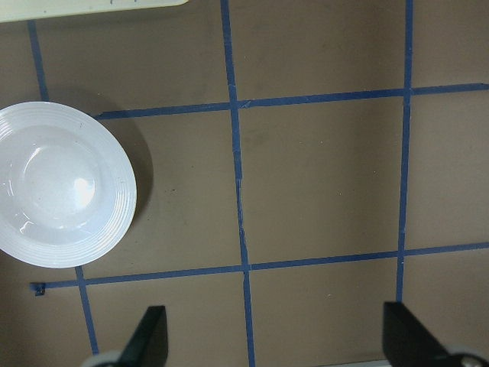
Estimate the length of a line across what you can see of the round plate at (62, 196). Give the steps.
True size: about 21.6 cm
Opposite edges: (68, 106), (68, 267)
Size in the image = 267 - 106 = 161 px
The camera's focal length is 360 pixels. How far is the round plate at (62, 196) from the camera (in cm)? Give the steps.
Distance = focal length * true size / size in the image = 360 * 21.6 / 161 = 48.3 cm
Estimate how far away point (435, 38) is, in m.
0.468
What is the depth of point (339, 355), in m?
0.579
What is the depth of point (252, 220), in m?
0.517
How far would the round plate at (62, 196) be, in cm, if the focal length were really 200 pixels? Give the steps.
Distance = focal length * true size / size in the image = 200 * 21.6 / 161 = 26.8 cm
